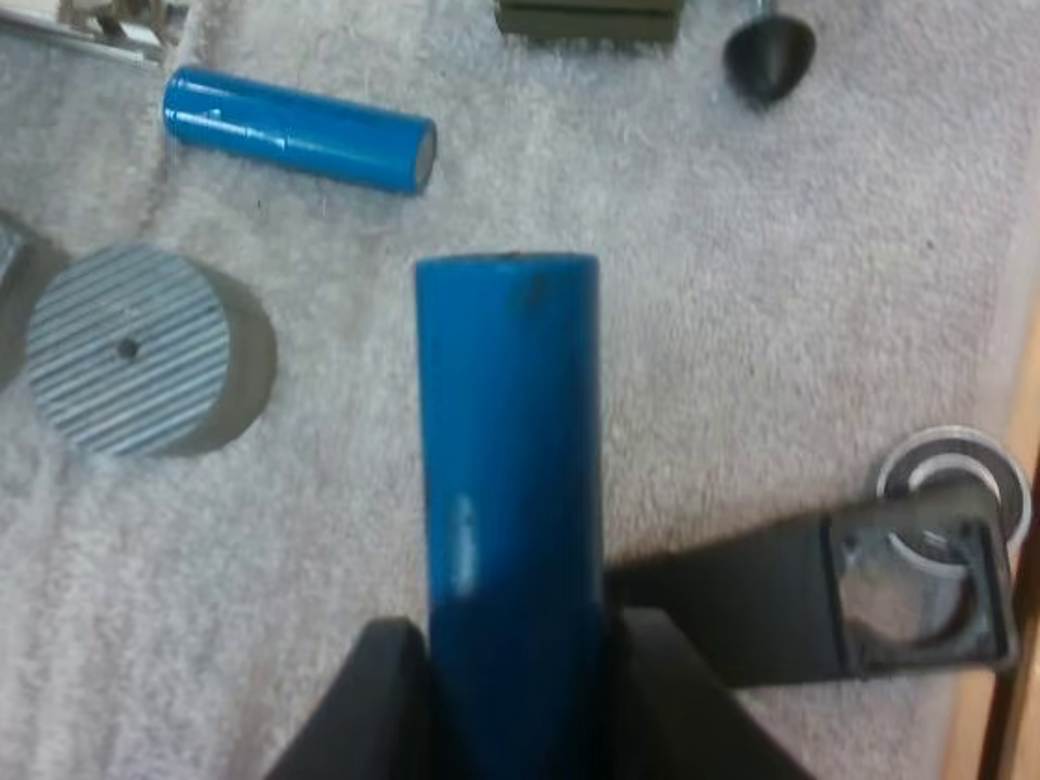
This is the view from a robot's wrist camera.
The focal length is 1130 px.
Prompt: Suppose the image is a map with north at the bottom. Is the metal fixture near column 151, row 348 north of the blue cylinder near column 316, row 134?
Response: yes

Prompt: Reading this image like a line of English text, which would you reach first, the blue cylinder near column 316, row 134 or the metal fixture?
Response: the metal fixture

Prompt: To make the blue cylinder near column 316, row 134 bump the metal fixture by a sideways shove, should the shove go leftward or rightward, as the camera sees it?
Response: leftward

